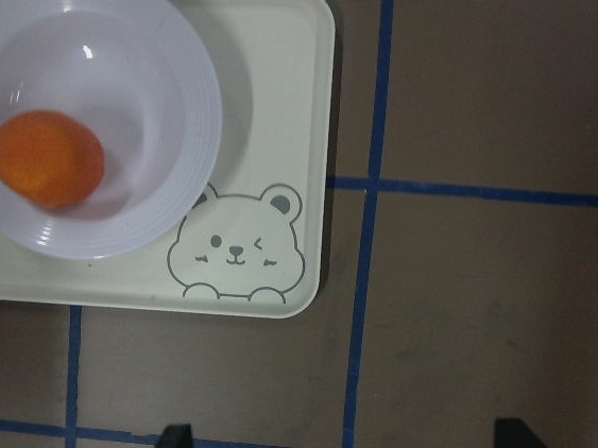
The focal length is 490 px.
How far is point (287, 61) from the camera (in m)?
0.40
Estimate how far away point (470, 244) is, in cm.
40.6
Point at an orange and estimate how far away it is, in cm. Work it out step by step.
Location: (45, 154)
Endpoints: (25, 197), (70, 118)
Size in the image = √((70 - 25)² + (197 - 118)²) = 91 px
True size ≈ 6.7 cm
Depth = focal length · true size / size in the image = 490 · 6.7 / 91 = 36.1 cm
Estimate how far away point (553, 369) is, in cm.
41.3
